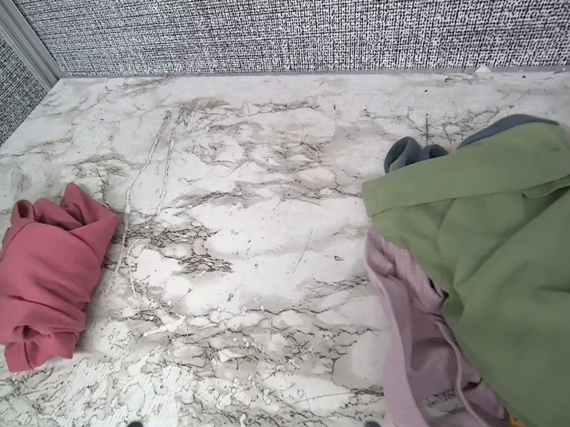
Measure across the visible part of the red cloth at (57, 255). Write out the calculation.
Real size ≈ 18.4 cm
Endpoints: (5, 345), (91, 198)
Apparent size = √((91 - 5)² + (345 - 198)²) = 170 px
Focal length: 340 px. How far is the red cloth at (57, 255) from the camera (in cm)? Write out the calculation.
Distance = focal length × real size / apparent size = 340 × 18.4 / 170 = 36.8 cm
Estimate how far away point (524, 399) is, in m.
0.195
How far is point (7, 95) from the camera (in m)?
0.698
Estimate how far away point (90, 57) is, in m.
0.690
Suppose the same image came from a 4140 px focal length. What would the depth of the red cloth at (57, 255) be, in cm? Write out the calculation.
Distance = focal length × real size / apparent size = 4140 × 18.4 / 170 = 448.1 cm
